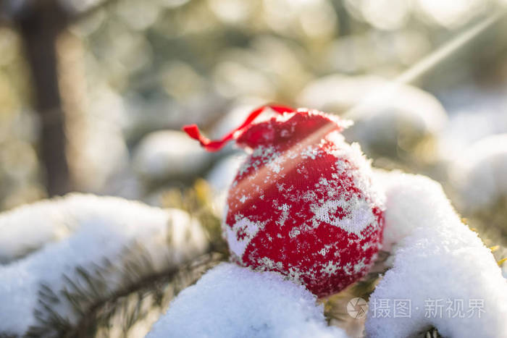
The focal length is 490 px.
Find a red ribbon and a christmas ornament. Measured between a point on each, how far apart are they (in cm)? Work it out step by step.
Red ribbon: pixel (229, 135), depth ≈ 24.4 cm
Christmas ornament: pixel (300, 200), depth ≈ 22.6 cm
Gap in the image plane ≈ 4.6 cm
Depth gap = 24.4 − 22.6 = 1.8 cm
Distance = √(gap in the image plane² + depth gap²) = √(4.6² + 1.8²) = 4.9 cm
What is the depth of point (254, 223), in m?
0.23
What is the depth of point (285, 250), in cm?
22.7
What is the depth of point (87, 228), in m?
0.27
